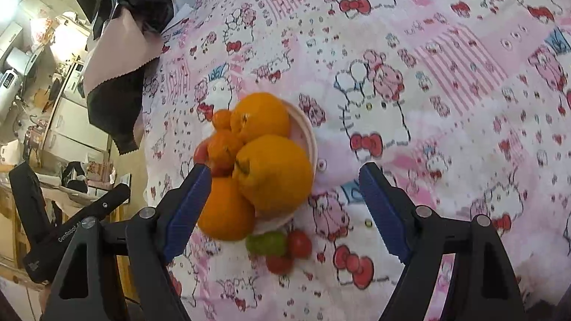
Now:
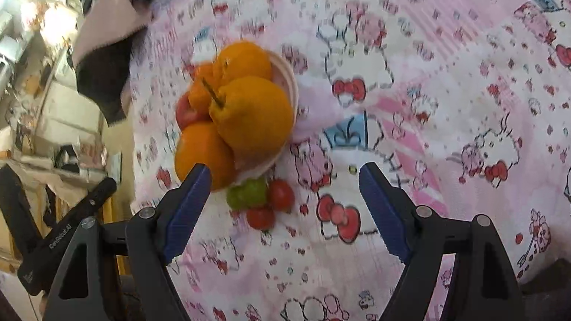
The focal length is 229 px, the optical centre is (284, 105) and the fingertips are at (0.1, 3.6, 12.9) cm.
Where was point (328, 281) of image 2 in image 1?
[342, 320]
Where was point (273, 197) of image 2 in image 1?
[291, 246]
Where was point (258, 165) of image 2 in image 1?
[277, 218]
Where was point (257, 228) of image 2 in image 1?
[275, 272]
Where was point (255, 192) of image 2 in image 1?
[275, 242]
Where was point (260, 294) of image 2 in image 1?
out of view
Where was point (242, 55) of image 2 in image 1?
[260, 111]
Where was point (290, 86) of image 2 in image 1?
[308, 140]
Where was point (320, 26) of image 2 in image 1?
[338, 76]
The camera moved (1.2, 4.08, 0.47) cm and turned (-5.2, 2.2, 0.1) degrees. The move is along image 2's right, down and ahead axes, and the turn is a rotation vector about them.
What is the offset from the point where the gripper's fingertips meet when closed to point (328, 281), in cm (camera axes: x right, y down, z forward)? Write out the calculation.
Match in image 1: (342, 320)
Lens distortion: too large to triangulate
Estimated depth ≈ 17.5 cm
Right of the camera ≈ 4.4 cm
Down from the camera ≈ 17.4 cm
From the fingertips = (right, down, depth) − fingertips = (4.4, 17.4, 17.5) − (0.1, 3.6, 12.9) = (4.3, 13.8, 4.6) cm
Between the fingers? no
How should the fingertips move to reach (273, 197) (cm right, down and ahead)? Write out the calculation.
Match in image 1: (291, 246)
Lens distortion: too large to triangulate
Estimated depth ≈ 23.0 cm
Right of the camera ≈ -1.2 cm
Down from the camera ≈ 9.8 cm
From the fingertips = (right, down, depth) − fingertips = (-1.2, 9.8, 23.0) − (0.1, 3.6, 12.9) = (-1.3, 6.2, 10.1) cm
Between the fingers? no
